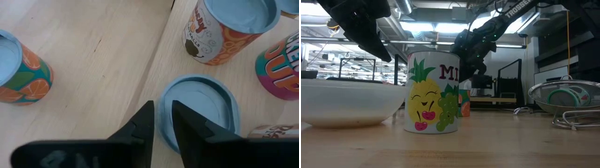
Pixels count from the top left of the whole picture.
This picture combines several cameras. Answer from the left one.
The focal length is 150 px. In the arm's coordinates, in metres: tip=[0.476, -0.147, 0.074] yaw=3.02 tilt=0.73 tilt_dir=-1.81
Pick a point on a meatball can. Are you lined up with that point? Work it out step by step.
Meatball can: pixel (229, 28)
Going straight down, the gripper lands at: (159, 113)
Gap right in the picture ≈ 0.048 m
Gap up in the picture ≈ 0.058 m
Picture right, in the arm's axes = (cos(yaw), sin(yaw)) = (cos(3.02), sin(3.02)) = (-0.993, 0.121)
Picture up, in the arm's axes = (-sin(yaw), cos(yaw)) = (-0.121, -0.993)
Move = gap right × picture right + gap up × picture up = 0.048 × (-0.993, 0.121) + 0.058 × (-0.121, -0.993) = (-0.055, -0.052) m
Target = tip + move = (0.476, -0.147) + (-0.055, -0.052) = (0.421, -0.199) m
Distance to move = √((-0.055)² + (-0.052)²) = 0.076 m
Lined up (within 0.02 m)? 0.076 ≥ 0.02, so no
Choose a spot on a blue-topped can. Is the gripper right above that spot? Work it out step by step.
Blue-topped can: pixel (201, 105)
Going straight down, the gripper lands at: (159, 113)
Gap right in the picture ≈ 0.034 m
Gap up in the picture ≈ 0.006 m
Picture right, in the arm's axes = (cos(yaw), sin(yaw)) = (cos(3.02), sin(3.02)) = (-0.993, 0.121)
Picture up, in the arm's axes = (-sin(yaw), cos(yaw)) = (-0.121, -0.993)
Move = gap right × picture right + gap up × picture up = 0.034 × (-0.993, 0.121) + 0.006 × (-0.121, -0.993) = (-0.034, -0.002) m
Target = tip + move = (0.476, -0.147) + (-0.034, -0.002) = (0.442, -0.149) m
Distance to move = √((-0.034)² + (-0.002)²) = 0.034 m
Lined up (within 0.02 m)? 0.034 ≥ 0.02, so no
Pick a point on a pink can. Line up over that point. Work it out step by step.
Pink can: pixel (282, 65)
Going straight down, the gripper lands at: (159, 113)
Gap right in the picture ≈ 0.113 m
Gap up in the picture ≈ 0.044 m
Picture right, in the arm's axes = (cos(yaw), sin(yaw)) = (cos(3.02), sin(3.02)) = (-0.993, 0.121)
Picture up, in the arm's axes = (-sin(yaw), cos(yaw)) = (-0.121, -0.993)
Move = gap right × picture right + gap up × picture up = 0.113 × (-0.993, 0.121) + 0.044 × (-0.121, -0.993) = (-0.118, -0.030) m
Target = tip + move = (0.476, -0.147) + (-0.118, -0.030) = (0.358, -0.177) m
Distance to move = √((-0.118)² + (-0.030)²) = 0.122 m
Lined up before the move (within 0.02 m)? 0.122 ≥ 0.02, so no
